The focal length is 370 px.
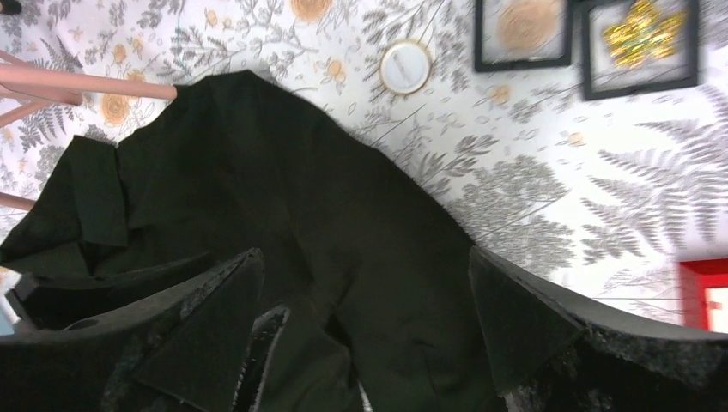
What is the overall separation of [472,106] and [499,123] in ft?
0.08

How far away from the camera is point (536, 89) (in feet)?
0.92

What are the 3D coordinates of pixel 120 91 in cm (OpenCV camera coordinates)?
(-21.5, -10.4, 32.0)

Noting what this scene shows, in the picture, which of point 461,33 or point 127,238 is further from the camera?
point 127,238

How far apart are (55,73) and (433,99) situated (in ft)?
0.98

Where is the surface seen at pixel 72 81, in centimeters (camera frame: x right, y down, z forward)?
(-23.6, -10.3, 29.4)

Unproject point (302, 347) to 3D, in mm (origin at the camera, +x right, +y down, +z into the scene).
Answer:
(-65, 137, 370)

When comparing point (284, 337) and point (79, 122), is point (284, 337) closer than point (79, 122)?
Yes

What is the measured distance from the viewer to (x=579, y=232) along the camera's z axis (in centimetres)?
28.7

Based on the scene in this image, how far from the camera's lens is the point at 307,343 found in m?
0.37

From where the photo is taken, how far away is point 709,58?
24.5 centimetres

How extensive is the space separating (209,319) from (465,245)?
0.24 metres

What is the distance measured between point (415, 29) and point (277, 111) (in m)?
0.13

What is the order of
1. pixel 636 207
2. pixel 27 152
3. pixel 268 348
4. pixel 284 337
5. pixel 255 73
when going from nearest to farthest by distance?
pixel 268 348, pixel 636 207, pixel 255 73, pixel 284 337, pixel 27 152

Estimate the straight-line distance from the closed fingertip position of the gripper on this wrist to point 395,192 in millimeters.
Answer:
160

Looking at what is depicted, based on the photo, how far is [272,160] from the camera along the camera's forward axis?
0.34 meters

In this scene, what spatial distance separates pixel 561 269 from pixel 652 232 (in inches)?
2.71

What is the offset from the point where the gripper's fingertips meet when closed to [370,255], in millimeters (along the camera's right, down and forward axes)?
(3, 21, 175)

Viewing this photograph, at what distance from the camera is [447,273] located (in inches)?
12.32

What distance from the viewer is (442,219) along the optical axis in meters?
0.31

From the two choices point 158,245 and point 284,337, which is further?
point 158,245

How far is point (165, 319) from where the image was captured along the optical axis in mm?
79

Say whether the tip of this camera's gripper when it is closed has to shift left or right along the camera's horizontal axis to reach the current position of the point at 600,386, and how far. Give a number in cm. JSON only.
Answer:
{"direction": "right", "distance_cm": 4.2}

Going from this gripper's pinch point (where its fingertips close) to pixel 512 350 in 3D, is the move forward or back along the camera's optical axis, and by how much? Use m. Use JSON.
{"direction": "back", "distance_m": 0.045}

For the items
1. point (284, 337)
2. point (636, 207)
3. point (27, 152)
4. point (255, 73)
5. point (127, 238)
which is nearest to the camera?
point (636, 207)

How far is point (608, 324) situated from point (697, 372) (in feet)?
0.07

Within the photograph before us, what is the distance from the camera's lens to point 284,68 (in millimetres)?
342
